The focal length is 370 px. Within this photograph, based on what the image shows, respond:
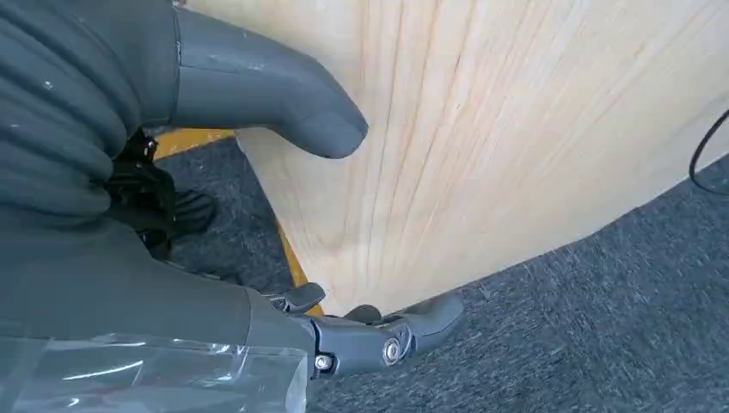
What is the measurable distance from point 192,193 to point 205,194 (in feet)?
0.080

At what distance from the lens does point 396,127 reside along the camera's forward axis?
6.54 inches

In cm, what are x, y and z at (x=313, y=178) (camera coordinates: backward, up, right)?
(-17.9, 1.5, -2.5)

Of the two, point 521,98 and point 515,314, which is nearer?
point 521,98

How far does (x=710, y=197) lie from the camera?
73.2 centimetres

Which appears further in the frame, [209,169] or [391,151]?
[209,169]

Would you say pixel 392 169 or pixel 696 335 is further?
pixel 696 335

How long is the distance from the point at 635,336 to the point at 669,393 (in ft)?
0.307

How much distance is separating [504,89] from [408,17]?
7.3cm

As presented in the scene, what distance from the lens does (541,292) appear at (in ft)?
2.156

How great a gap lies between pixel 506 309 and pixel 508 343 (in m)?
0.057

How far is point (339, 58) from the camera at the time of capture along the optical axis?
12.2cm

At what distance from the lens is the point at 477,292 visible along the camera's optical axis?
25.86 inches

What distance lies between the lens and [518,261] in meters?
0.667

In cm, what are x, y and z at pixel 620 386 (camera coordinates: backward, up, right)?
(-60.5, -29.2, 41.9)

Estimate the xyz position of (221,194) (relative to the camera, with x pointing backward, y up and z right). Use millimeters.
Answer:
(-705, 27, -273)

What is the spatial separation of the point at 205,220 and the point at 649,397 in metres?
0.811

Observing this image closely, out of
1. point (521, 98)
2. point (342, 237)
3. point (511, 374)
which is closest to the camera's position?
point (521, 98)

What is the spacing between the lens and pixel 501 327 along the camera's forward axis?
635mm

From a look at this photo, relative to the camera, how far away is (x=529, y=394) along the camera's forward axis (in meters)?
0.597

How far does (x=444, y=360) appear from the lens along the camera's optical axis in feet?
2.014

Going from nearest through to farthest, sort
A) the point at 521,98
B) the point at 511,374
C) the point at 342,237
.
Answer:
the point at 521,98 → the point at 342,237 → the point at 511,374

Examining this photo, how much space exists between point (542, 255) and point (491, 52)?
0.622m
